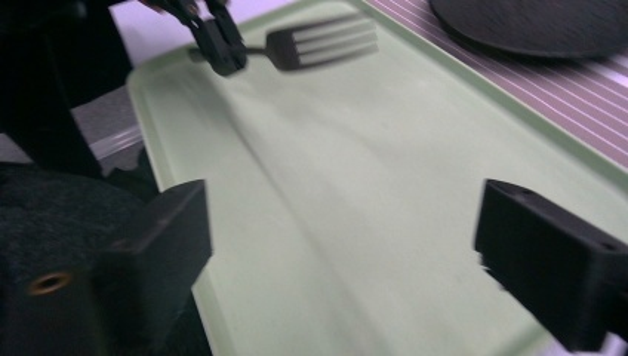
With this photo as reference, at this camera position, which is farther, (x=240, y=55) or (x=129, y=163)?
(x=129, y=163)

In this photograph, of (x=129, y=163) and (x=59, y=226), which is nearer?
(x=59, y=226)

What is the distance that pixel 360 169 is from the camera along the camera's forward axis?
24.0 cm

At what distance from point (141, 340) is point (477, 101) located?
0.912ft

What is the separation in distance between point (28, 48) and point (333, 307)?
0.398 meters

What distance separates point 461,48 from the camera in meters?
0.310

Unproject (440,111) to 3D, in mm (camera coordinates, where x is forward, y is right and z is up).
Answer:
(263, 104, 54)

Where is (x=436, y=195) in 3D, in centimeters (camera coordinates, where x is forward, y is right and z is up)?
(22.0, 8.4, -1.2)

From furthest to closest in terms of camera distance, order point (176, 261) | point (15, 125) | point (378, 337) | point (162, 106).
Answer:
point (15, 125) > point (162, 106) > point (378, 337) > point (176, 261)

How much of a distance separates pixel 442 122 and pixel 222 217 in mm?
184

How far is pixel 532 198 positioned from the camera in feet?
0.263

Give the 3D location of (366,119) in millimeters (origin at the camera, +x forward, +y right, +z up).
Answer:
(269, 44, 48)

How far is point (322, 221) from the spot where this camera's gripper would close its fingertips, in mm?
110

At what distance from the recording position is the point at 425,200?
0.219 metres

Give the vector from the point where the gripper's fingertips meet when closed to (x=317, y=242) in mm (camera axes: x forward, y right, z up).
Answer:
(99, -6, -36)

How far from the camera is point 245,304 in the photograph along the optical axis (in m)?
0.194

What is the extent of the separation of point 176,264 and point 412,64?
0.942 ft

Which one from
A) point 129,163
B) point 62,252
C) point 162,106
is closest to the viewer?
point 62,252

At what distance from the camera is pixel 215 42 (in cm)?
22.0

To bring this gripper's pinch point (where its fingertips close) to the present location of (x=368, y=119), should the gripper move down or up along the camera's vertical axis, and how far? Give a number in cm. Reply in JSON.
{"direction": "up", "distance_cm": 5.5}

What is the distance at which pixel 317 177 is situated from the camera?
24.1 centimetres

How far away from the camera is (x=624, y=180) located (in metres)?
0.200

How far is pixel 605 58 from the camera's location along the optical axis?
280mm

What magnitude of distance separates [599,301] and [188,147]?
0.890 feet

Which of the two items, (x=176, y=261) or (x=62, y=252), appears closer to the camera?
(x=176, y=261)

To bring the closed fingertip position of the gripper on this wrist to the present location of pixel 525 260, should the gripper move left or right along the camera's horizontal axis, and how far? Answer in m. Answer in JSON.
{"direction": "right", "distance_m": 0.042}
